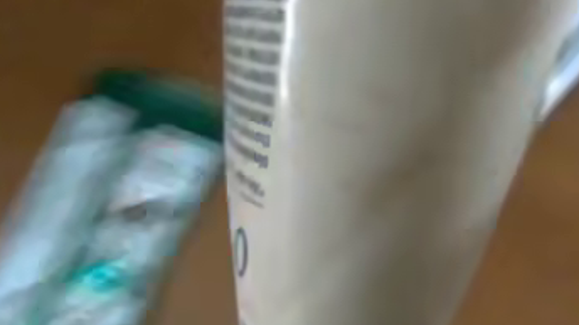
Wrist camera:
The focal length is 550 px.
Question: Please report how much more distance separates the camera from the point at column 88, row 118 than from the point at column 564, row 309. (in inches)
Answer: Close to 4.5 inches.

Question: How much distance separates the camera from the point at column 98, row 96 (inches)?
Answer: I'd estimate 19.2 inches.

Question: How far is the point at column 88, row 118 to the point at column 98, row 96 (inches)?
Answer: Around 0.9 inches, point to point.

